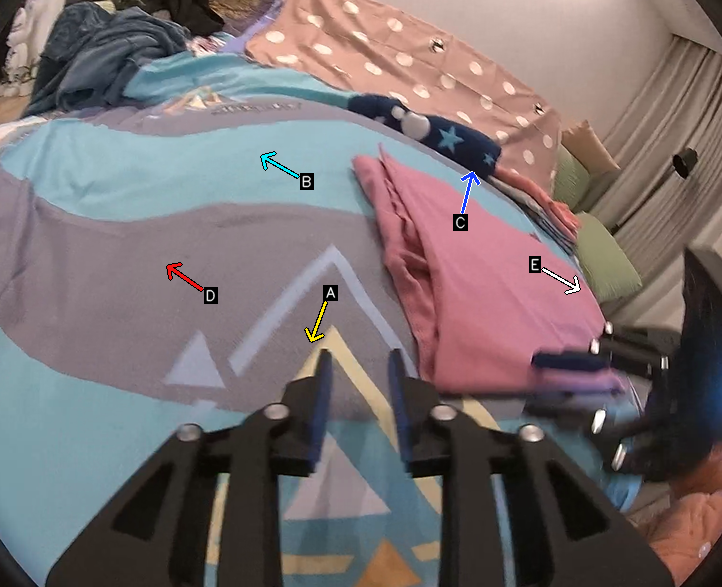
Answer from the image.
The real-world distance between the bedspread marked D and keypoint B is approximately 0.183 m.
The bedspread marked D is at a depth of 0.173 m.
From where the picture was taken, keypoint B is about 0.293 m away.
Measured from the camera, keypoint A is 0.152 m away.
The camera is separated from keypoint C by 0.565 m.
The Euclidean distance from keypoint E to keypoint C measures 0.331 m.
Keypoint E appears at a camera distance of 0.396 m.
